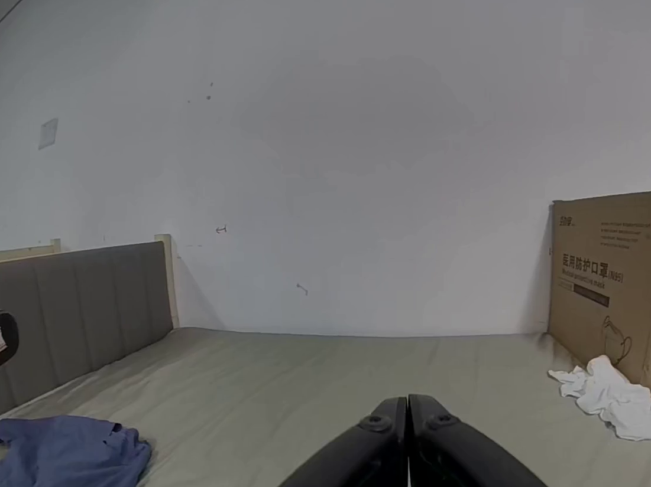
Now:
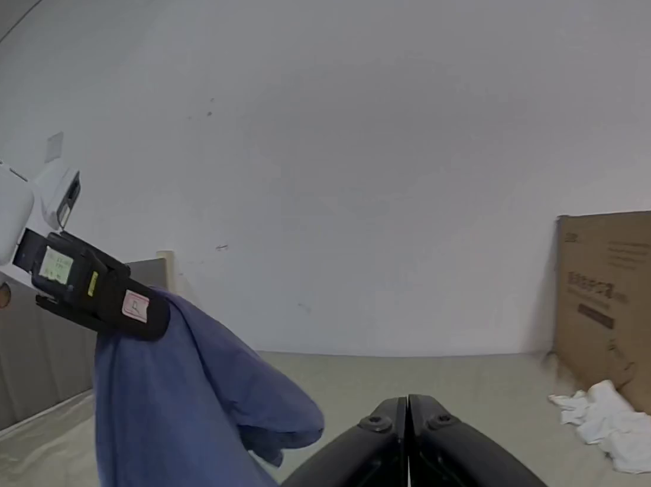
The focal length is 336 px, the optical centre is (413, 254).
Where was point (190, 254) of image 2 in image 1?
[187, 237]
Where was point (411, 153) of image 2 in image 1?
[409, 137]
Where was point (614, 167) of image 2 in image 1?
[606, 154]
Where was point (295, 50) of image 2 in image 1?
[296, 35]
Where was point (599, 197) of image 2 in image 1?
[592, 183]
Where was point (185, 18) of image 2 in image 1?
[184, 3]
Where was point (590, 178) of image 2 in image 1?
[583, 164]
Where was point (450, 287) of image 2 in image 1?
[446, 269]
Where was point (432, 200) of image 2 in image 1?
[429, 183]
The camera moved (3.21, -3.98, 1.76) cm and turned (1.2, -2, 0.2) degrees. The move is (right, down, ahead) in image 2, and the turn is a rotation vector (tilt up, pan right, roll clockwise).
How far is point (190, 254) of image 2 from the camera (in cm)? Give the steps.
Same point in image 1: (187, 237)
Lens distortion: too large to triangulate
Depth: about 118.4 cm
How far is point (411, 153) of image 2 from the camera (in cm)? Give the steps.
Same point in image 1: (409, 137)
Lens distortion: small
With the camera's turn undone = (409, 137) rotated by (-1.2, 2, -0.2) degrees = (420, 145)
Parallax in x = 420 - 411 = 9 px, too small to triangulate
Depth: about 112.7 cm
